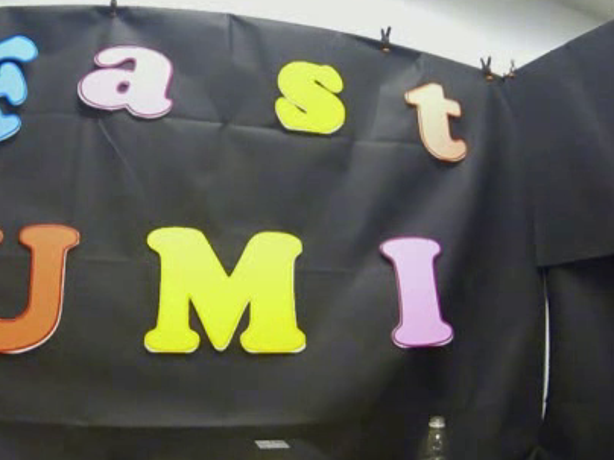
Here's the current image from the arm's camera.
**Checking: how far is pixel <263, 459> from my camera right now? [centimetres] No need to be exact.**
62 centimetres

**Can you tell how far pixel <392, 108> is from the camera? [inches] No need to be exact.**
55 inches

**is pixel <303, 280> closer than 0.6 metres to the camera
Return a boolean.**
false

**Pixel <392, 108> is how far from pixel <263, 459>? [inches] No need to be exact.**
45 inches

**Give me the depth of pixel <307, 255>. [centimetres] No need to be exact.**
116 centimetres

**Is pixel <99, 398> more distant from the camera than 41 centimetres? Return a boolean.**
true

